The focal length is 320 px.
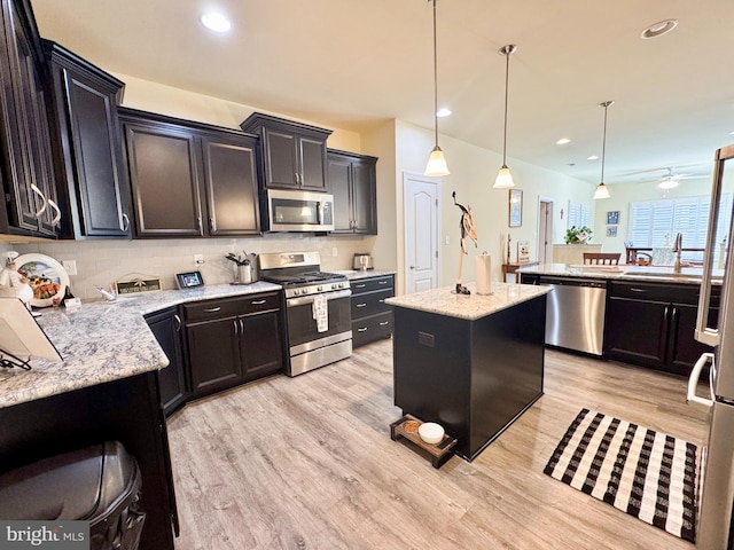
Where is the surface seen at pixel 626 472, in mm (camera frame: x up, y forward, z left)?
(-1104, 1761, -1449)

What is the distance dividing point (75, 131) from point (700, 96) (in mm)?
5757

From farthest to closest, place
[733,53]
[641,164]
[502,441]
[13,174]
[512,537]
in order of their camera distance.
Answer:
[641,164]
[733,53]
[502,441]
[512,537]
[13,174]

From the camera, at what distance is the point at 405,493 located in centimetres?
167

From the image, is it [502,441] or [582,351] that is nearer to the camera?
[502,441]

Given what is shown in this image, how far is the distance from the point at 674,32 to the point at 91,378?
4003mm

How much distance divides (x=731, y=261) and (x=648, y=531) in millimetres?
1252

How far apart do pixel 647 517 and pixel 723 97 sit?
14.9ft

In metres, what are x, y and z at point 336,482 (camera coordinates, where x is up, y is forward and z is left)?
(-1.16, 1.75, 0.17)

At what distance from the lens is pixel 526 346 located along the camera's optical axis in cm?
238

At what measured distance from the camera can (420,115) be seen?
3.78 metres

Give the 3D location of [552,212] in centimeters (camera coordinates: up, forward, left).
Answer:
(148, 748, -439)

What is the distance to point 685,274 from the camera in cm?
297

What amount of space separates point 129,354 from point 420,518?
1503mm

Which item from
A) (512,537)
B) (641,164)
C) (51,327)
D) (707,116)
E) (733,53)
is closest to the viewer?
(512,537)

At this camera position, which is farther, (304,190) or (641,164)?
(641,164)

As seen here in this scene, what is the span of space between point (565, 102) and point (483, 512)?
161 inches

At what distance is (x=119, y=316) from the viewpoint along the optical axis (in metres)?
1.94

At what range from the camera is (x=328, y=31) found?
2195 millimetres

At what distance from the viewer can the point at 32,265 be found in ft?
7.23

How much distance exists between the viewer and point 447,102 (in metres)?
3.41

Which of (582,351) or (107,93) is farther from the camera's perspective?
(582,351)

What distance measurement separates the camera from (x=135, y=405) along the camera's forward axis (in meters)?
1.20
